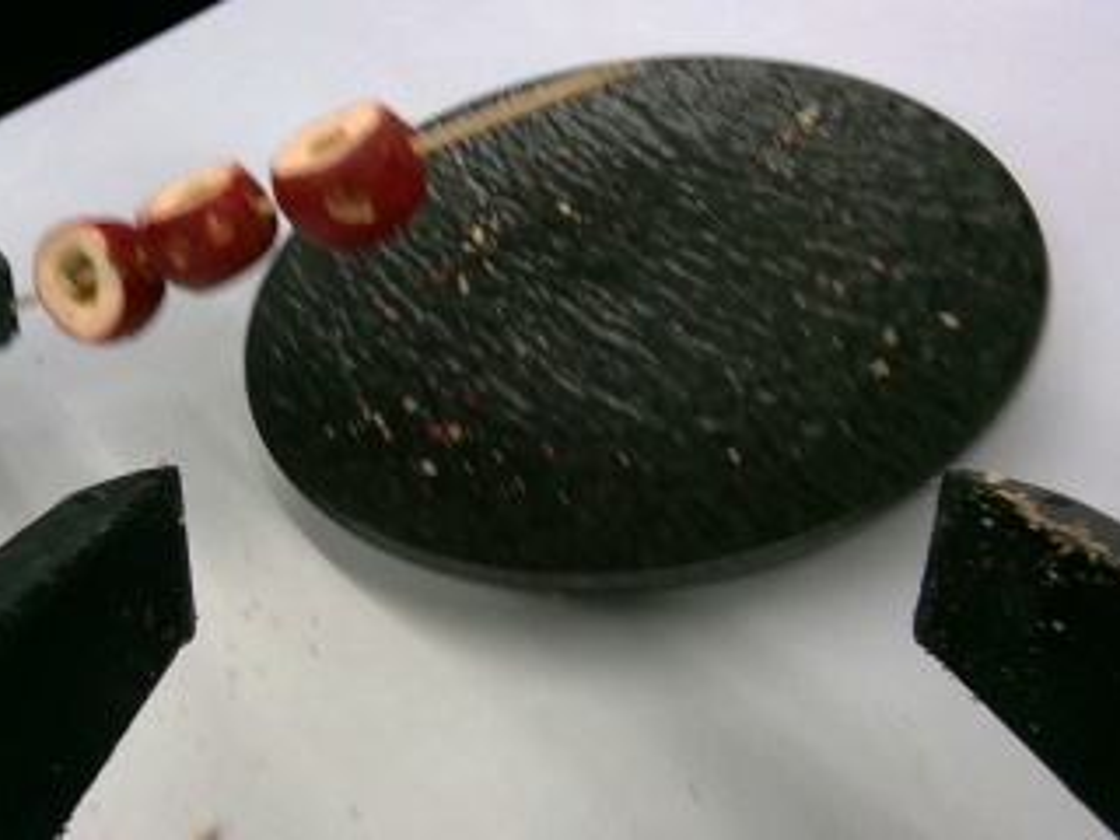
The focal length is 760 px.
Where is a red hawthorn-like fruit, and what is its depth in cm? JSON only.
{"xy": [344, 166], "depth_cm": 14.8}
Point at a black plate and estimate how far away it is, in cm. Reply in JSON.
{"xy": [680, 337], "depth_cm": 20.3}
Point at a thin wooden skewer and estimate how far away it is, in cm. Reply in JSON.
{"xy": [512, 110], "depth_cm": 26.6}
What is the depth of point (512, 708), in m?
0.160
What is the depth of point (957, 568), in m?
0.082
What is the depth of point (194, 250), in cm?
16.2
